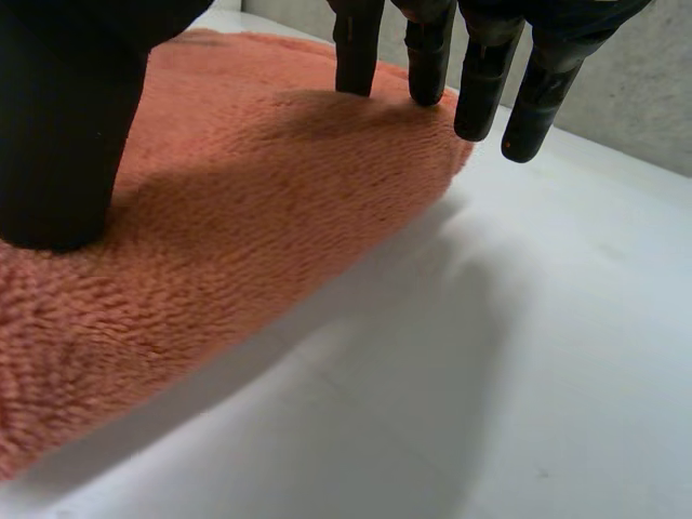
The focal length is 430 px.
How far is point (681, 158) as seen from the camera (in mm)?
481

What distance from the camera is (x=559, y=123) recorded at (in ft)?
1.801

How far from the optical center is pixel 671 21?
453mm

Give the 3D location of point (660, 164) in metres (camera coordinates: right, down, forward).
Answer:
(0.374, -0.107, 0.496)

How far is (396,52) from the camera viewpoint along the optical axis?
0.664m

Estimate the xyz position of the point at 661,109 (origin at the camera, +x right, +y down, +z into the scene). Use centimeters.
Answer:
(36.4, -16.7, 48.1)

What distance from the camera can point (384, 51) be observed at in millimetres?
676

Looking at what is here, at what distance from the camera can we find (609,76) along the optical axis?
50.1 cm

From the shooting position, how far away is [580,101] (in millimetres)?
528

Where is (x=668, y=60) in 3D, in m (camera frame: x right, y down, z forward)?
(0.359, -0.215, 0.464)

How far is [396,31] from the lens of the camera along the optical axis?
654 mm

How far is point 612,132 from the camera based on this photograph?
1.695ft
